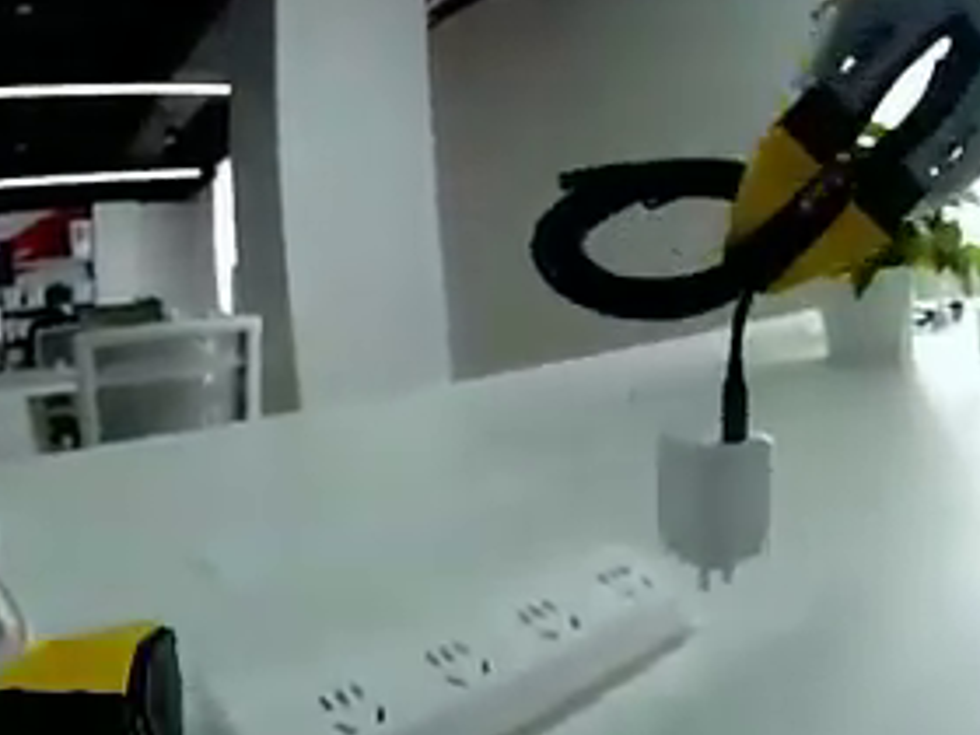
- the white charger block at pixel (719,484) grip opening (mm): 39
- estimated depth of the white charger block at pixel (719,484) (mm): 246
